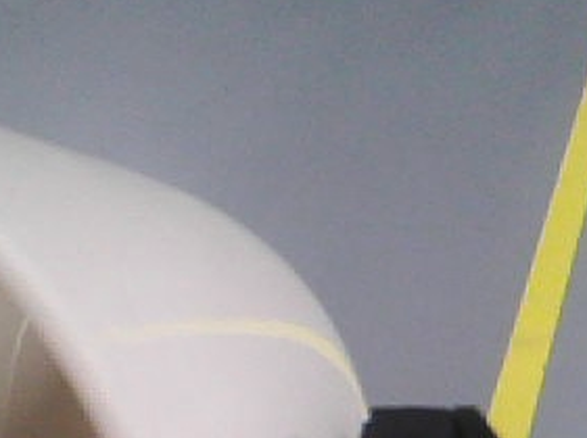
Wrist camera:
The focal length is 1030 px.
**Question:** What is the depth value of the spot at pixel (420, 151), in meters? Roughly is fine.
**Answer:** 1.6 m

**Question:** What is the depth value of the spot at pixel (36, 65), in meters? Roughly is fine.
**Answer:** 1.8 m

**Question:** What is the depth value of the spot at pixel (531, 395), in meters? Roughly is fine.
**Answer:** 1.3 m

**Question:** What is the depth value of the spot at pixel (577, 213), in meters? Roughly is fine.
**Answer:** 1.5 m

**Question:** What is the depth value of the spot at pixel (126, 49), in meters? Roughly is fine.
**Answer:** 1.8 m

